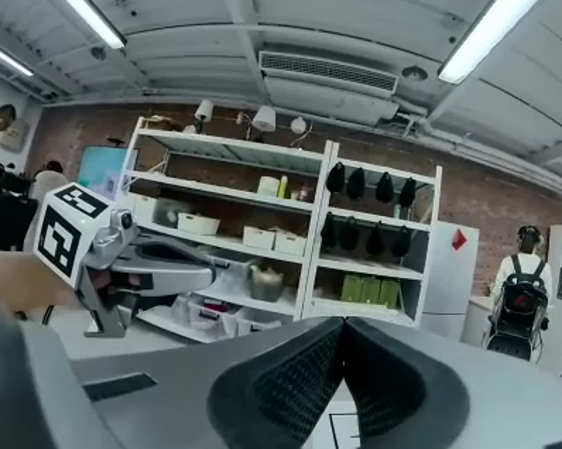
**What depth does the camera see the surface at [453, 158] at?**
I'd estimate 83.2 in.

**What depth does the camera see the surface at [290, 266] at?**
I'd estimate 92.7 in.

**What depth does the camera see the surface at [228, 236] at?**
I'd estimate 91.7 in.

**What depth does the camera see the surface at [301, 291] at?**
I'd estimate 66.5 in.

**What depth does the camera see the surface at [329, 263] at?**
I'd estimate 66.4 in.

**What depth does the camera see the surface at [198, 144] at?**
I'd estimate 87.4 in.

